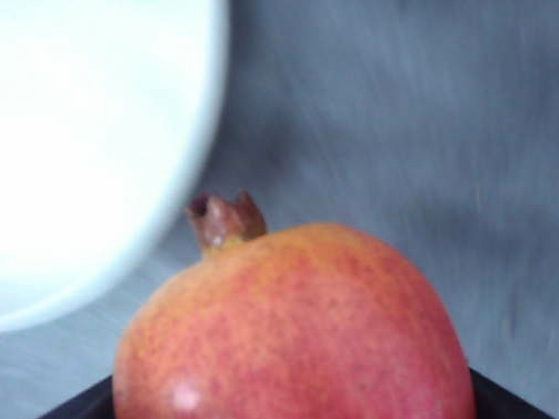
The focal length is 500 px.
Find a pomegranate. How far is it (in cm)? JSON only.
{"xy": [295, 379], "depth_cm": 7.9}
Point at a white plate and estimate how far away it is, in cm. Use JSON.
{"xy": [51, 146], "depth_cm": 17.8}
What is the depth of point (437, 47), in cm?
16.1
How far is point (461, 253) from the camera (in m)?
0.174
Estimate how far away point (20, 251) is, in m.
0.185
